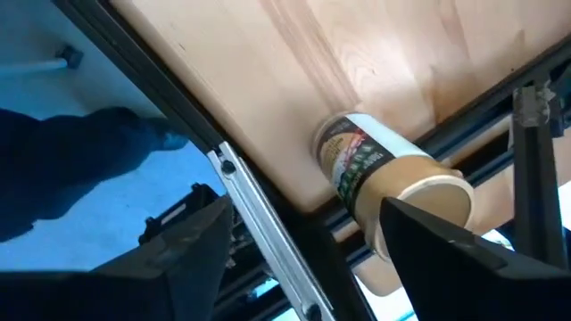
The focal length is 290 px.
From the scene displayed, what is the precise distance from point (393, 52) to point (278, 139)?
116 millimetres

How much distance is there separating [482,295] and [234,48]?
7.85 inches

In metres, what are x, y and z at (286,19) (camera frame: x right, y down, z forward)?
(0.000, -0.101, 0.204)

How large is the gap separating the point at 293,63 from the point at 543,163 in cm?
18.2

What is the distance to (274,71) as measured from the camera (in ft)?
0.726

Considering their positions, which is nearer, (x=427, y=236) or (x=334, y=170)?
(x=427, y=236)

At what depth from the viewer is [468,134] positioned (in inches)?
10.22

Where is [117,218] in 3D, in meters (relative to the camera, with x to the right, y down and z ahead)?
(-0.714, 0.238, 1.220)

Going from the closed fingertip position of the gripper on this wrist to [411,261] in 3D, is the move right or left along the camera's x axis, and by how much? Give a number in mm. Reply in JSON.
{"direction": "right", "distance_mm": 29}

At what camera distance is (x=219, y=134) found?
234mm

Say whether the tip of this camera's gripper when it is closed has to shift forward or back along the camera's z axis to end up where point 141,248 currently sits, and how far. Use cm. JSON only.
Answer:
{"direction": "back", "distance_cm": 4.4}

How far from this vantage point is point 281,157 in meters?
0.260

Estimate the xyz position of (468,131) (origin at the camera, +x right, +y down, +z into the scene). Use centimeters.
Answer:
(16.4, -2.7, 25.9)

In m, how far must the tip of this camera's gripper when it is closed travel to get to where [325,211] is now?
0.186

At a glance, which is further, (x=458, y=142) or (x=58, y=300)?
(x=458, y=142)

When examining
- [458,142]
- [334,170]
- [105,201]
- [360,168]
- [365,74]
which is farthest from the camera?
[105,201]

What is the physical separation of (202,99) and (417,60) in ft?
0.577

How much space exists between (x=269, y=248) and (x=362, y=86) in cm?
15.0

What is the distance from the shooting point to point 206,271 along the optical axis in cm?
7.7

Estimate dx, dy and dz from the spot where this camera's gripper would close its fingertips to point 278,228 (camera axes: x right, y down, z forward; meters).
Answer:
(-0.016, 0.031, 0.105)

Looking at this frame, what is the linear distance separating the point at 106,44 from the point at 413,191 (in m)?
0.212

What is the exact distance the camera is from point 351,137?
21.2 centimetres

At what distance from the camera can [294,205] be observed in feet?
0.953

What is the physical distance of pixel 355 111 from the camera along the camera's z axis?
24.9 cm

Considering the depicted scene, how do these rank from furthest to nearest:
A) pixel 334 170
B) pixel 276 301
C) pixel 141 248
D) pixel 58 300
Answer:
1. pixel 276 301
2. pixel 334 170
3. pixel 141 248
4. pixel 58 300

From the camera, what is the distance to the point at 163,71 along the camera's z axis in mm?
202

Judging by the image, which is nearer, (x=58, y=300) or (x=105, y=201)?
(x=58, y=300)
